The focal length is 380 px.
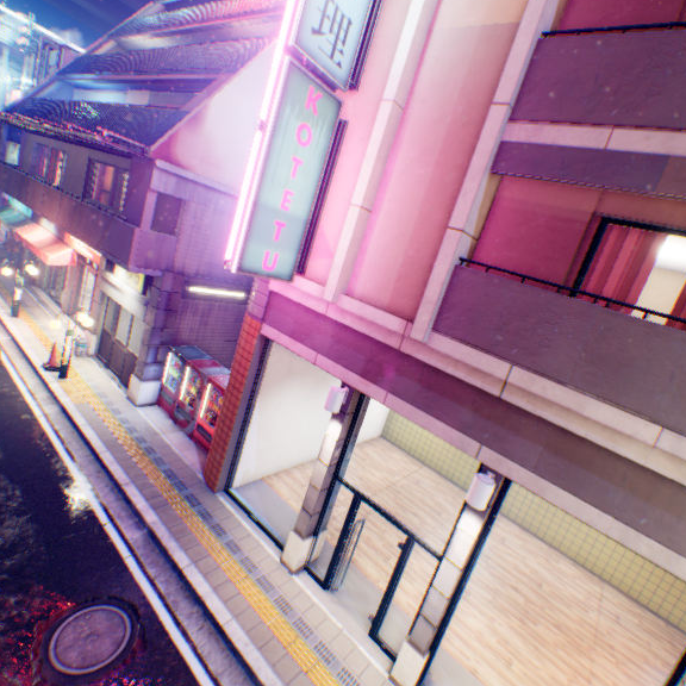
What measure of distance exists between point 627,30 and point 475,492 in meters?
6.15

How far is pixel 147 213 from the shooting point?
1049cm

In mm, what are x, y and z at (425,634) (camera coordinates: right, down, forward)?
(1358, 4710, 6231)

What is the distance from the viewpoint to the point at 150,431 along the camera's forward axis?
11251 millimetres

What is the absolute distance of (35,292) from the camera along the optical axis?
19.2 meters

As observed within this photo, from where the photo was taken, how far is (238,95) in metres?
11.0

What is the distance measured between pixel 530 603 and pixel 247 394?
27.8ft

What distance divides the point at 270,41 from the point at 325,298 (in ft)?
32.4

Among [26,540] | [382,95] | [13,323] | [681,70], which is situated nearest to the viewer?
[681,70]

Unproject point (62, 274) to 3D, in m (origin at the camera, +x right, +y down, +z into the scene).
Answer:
(-13.26, -3.27, 18.57)

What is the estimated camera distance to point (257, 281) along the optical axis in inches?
344

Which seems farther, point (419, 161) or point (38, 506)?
point (38, 506)

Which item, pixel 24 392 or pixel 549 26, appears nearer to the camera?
pixel 549 26

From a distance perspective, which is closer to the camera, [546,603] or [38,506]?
[38,506]

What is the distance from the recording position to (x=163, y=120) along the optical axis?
1117 centimetres

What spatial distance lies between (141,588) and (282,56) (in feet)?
45.7

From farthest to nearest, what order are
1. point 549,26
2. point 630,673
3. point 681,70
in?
1. point 630,673
2. point 549,26
3. point 681,70

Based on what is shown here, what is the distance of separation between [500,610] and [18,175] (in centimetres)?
2402

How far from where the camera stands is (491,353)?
17.5ft

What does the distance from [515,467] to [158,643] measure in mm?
6259

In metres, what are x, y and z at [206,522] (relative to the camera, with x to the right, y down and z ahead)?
(-3.00, 3.97, 8.69)

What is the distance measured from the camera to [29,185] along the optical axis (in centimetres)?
1631

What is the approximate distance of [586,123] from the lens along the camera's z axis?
4.62m
